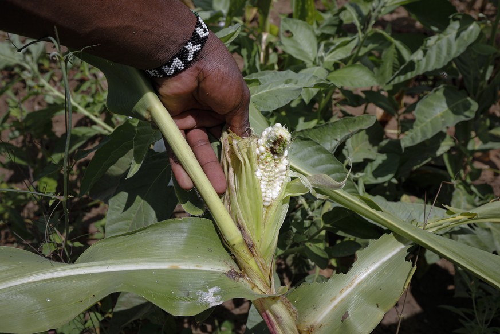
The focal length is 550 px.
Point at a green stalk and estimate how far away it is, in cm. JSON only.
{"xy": [207, 191], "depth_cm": 57.4}
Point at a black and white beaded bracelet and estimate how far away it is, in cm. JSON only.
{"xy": [184, 53], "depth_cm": 58.3}
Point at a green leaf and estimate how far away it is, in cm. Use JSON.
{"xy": [439, 49], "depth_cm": 79.7}
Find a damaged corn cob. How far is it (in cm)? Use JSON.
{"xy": [258, 187], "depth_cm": 58.6}
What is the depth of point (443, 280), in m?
0.868
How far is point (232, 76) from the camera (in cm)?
60.2
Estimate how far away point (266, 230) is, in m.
0.590
